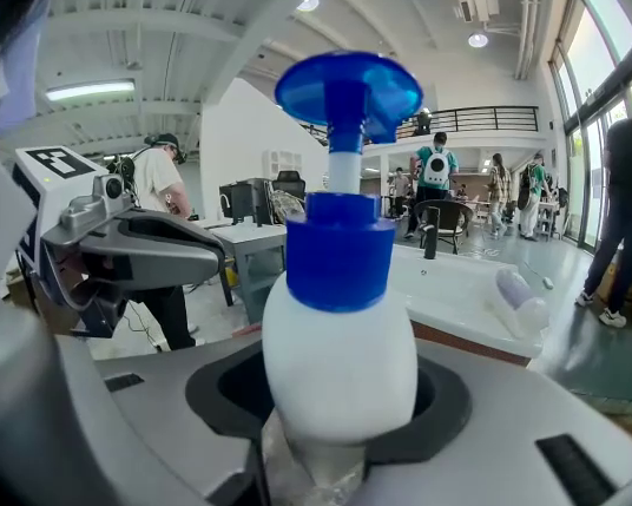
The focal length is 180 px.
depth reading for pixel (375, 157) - 20.5 ft.
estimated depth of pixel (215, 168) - 8.4 ft.
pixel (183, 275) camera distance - 0.4 ft.
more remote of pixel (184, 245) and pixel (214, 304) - Pixel (214, 304).
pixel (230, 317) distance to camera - 5.1 ft.
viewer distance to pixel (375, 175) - 21.5 ft.
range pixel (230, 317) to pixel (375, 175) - 22.9 ft.
